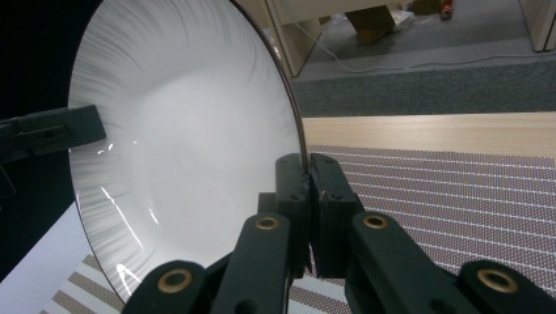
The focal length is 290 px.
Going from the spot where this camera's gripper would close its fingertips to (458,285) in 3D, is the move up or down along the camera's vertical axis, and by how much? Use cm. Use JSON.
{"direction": "down", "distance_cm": 1.9}

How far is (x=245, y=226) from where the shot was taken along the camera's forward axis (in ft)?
0.227

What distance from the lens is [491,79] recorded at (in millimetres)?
1224

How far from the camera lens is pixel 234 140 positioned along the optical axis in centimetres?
16.0

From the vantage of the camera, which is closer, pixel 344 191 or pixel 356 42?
pixel 344 191

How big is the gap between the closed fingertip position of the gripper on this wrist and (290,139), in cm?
2.1

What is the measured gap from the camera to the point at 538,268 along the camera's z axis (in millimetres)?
192

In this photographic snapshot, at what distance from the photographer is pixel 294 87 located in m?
1.711

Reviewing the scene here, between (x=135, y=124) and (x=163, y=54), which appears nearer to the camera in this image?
(x=163, y=54)

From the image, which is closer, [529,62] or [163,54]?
[163,54]

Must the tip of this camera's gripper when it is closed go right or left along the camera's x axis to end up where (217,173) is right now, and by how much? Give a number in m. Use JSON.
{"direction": "left", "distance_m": 0.045}

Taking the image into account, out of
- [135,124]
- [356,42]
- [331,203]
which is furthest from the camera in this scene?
[356,42]

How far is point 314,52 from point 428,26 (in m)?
0.691

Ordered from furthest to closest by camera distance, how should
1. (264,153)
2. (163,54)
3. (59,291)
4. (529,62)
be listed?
(529,62), (59,291), (163,54), (264,153)

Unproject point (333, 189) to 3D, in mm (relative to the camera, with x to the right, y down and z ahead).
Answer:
(16, 9, 82)

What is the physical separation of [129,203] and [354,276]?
0.567 ft

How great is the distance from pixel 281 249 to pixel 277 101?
0.079 metres

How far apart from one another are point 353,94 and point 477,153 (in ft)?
4.059

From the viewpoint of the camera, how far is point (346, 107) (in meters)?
1.417

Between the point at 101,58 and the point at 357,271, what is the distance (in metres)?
0.185

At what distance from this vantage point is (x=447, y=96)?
4.076ft

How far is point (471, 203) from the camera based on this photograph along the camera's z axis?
0.237 meters

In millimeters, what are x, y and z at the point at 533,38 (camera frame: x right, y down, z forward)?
(1146, -537, 1273)

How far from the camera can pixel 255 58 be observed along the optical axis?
0.409 ft

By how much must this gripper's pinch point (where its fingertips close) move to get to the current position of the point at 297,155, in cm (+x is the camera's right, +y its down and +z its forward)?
(-0.1, -0.8, 1.0)

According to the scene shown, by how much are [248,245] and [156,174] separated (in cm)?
14.8

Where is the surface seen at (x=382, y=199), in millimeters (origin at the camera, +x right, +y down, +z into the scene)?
(98, 39, 268)
